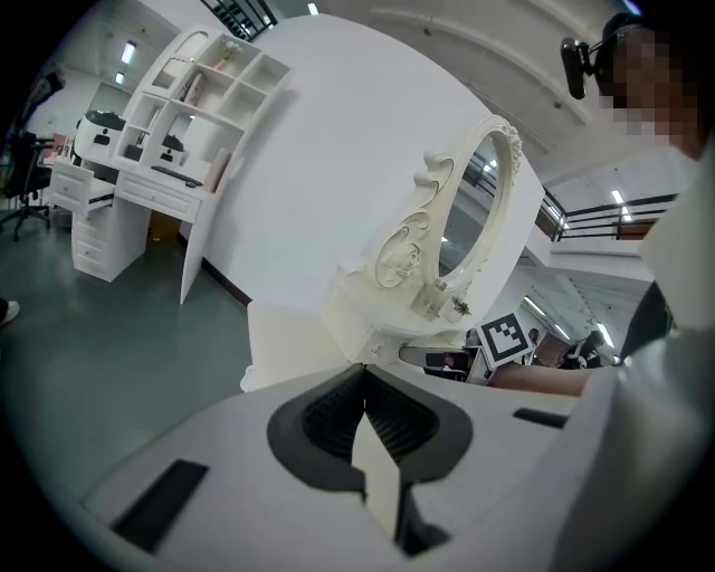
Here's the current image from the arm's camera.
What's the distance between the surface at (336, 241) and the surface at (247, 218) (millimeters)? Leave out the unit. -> 757
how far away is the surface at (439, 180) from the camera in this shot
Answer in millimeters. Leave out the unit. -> 292
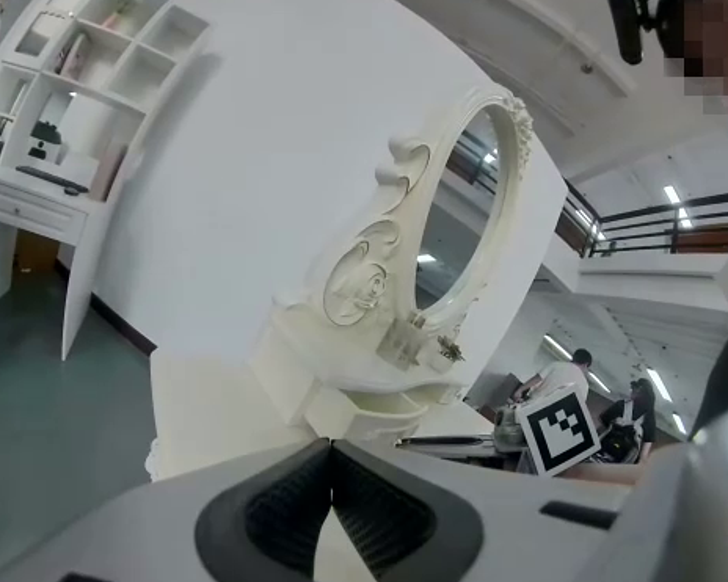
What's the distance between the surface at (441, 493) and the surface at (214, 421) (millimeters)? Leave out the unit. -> 222
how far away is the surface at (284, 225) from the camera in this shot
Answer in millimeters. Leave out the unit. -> 1091
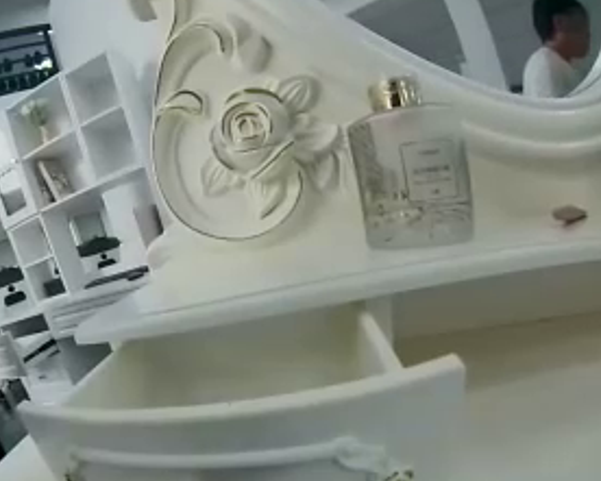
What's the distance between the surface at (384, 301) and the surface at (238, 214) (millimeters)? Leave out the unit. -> 152
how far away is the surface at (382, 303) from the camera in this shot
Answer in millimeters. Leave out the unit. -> 160
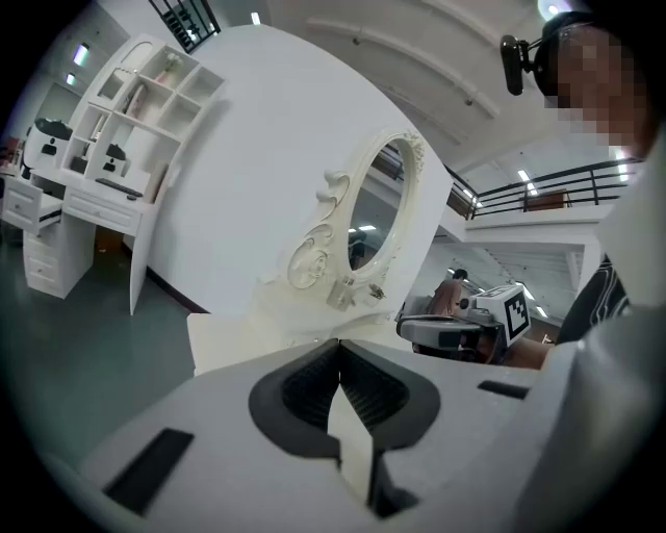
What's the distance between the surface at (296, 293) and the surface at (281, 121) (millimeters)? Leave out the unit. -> 401
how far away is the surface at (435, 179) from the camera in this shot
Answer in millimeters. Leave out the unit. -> 961
